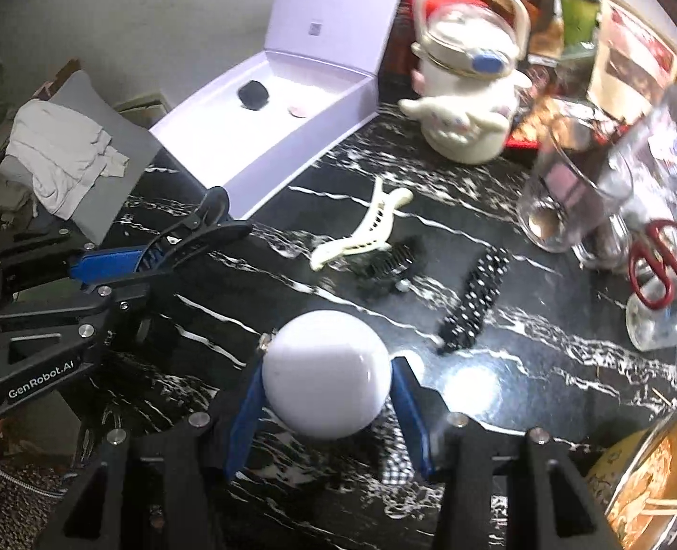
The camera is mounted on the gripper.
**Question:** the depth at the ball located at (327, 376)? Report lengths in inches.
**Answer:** ~3.8 inches

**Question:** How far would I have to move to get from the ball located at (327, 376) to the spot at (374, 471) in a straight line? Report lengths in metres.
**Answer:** ~0.155 metres

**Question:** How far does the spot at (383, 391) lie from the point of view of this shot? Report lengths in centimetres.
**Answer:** ~9.6 centimetres

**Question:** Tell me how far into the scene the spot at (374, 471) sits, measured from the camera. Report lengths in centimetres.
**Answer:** ~19.0 centimetres

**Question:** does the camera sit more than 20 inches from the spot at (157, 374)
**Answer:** no

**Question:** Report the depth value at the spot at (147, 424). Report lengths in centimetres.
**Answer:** ~22.4 centimetres

